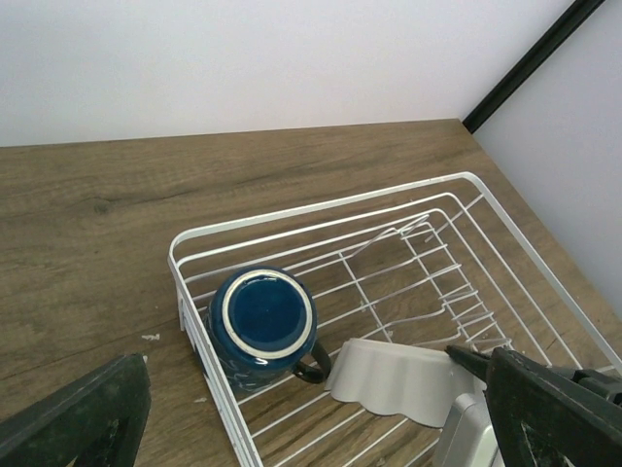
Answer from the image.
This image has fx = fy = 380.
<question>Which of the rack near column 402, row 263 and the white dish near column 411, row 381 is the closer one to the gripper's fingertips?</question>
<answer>The white dish</answer>
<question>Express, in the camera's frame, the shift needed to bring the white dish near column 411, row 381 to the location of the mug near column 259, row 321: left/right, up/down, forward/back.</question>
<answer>10.7 cm left, 3.7 cm up, 2.3 cm forward</answer>
